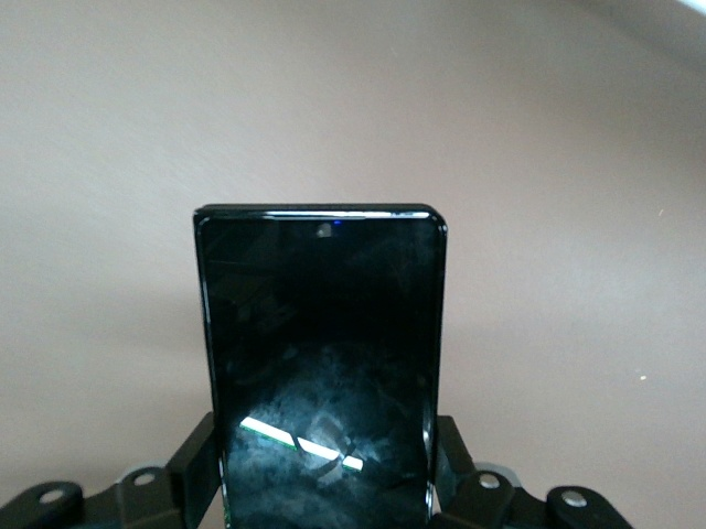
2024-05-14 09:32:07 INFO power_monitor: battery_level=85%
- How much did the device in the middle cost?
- I can't tell from the photo.
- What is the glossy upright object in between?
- It is between two black gripper fingers with round metal fasteners.
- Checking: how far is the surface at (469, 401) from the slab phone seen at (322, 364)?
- That's roughly 8.7 in.
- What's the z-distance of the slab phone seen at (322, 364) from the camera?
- The camera is 4.9 in from the slab phone seen at (322, 364).
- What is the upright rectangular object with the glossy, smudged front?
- It looks like a smartphone.
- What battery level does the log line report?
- The log line reports a battery level of 85%.
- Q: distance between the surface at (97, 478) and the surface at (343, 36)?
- Roughly 12.5 in.
